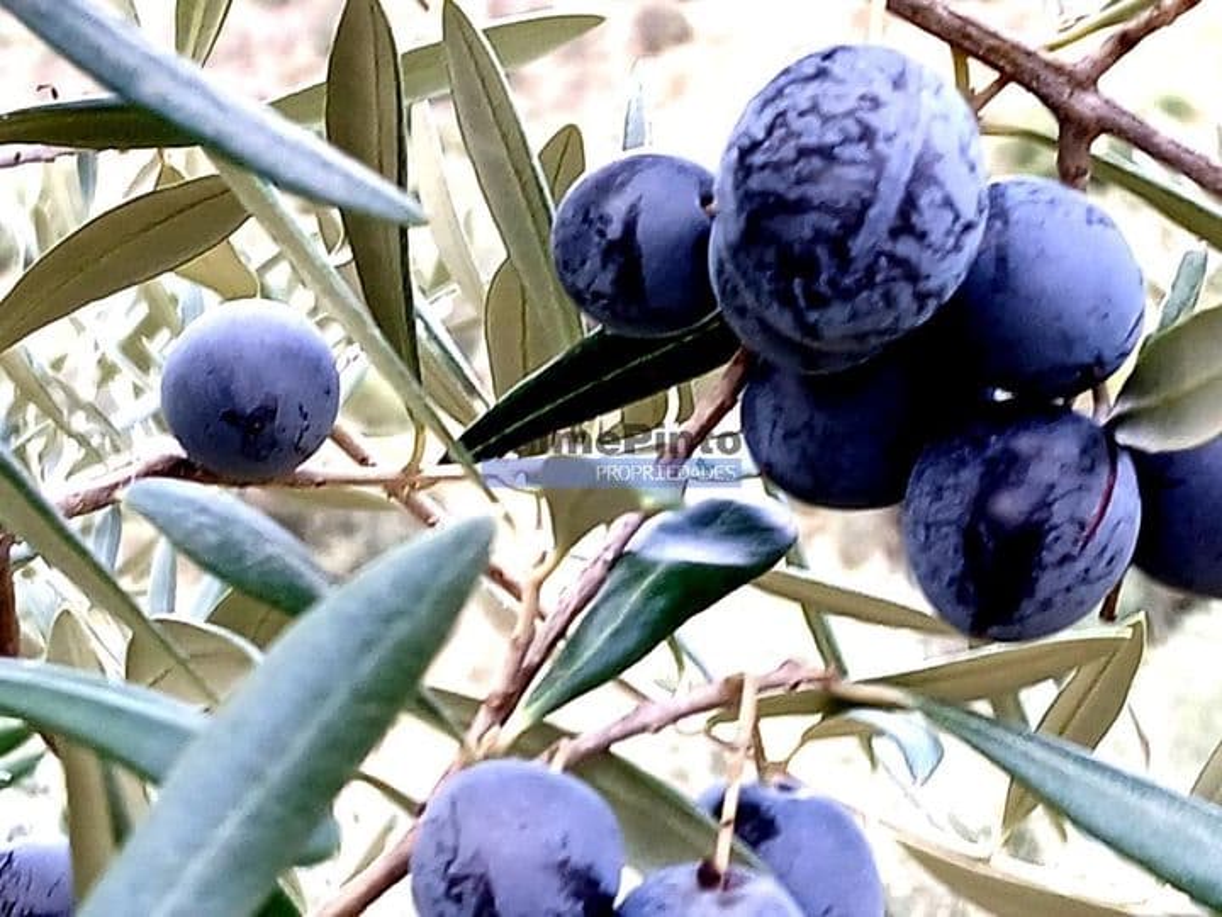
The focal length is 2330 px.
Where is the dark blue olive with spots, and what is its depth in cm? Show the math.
Position in the image: (846, 206)
Opposite edges: (778, 362), (910, 60)
Span in pixels = √((910 − 778)² + (362 − 60)²) = 330 px
Physical span ≈ 2.4 cm
Distance = focal length × physical span / span in pixels = 2330 × 2.4 / 330 = 16.9 cm
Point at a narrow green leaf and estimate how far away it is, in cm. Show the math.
Position in the image: (304, 731)
Opposite edges: (107, 914), (481, 520)
Span in pixels = √((481 − 107)² + (914 − 520)²) = 543 px
Physical span ≈ 3.5 cm
Distance = focal length × physical span / span in pixels = 2330 × 3.5 / 543 = 15.0 cm
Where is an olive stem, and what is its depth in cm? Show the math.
Position in the image: (735, 778)
Opposite edges: (718, 885), (751, 676)
Span in pixels = √((751 − 718)² + (885 − 676)²) = 212 px
Physical span ≈ 1.7 cm
Distance = focal length × physical span / span in pixels = 2330 × 1.7 / 212 = 18.7 cm
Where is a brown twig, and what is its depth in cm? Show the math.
Position in the image: (606, 557)
Opposite edges: (474, 737), (745, 354)
Span in pixels = √((745 − 474)² + (737 − 354)²) = 469 px
Physical span ≈ 3.9 cm
Distance = focal length × physical span / span in pixels = 2330 × 3.9 / 469 = 19.4 cm
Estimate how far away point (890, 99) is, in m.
0.172
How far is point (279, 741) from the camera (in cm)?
14.8
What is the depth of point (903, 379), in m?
0.189
